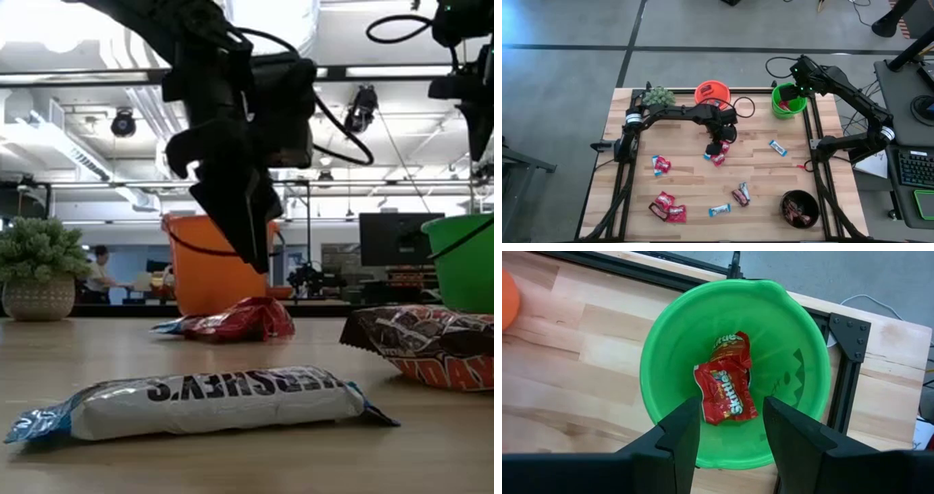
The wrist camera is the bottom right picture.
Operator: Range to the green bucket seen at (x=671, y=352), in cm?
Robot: 23.2
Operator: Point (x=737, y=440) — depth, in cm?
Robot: 22.6
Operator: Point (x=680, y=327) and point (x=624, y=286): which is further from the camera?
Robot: point (x=624, y=286)
